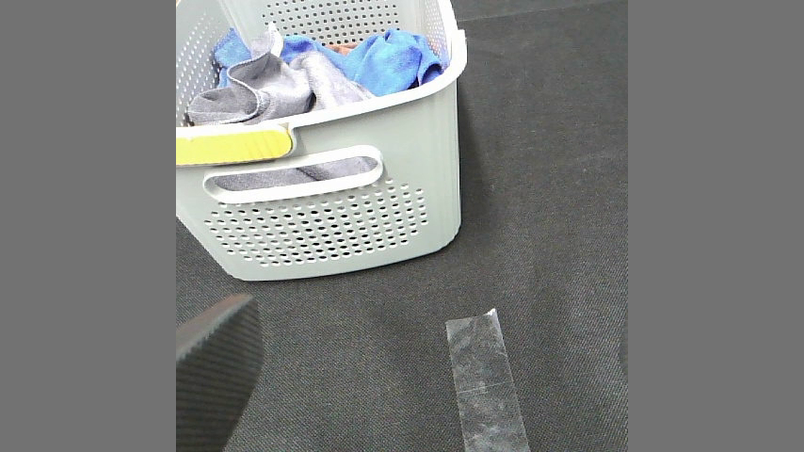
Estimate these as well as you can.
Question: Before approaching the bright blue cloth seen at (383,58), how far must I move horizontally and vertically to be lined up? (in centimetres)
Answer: Left by 5.8 centimeters and up by 4.2 centimeters.

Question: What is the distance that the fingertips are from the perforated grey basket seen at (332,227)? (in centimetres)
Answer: 26.5 centimeters.

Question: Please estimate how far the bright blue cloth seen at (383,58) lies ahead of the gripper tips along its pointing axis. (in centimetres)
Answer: 43.0 centimeters.

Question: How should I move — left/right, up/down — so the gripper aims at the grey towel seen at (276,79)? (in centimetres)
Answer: Left by 16.5 centimeters and up by 2.3 centimeters.

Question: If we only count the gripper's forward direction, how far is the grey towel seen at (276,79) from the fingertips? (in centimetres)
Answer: 39.5 centimeters.

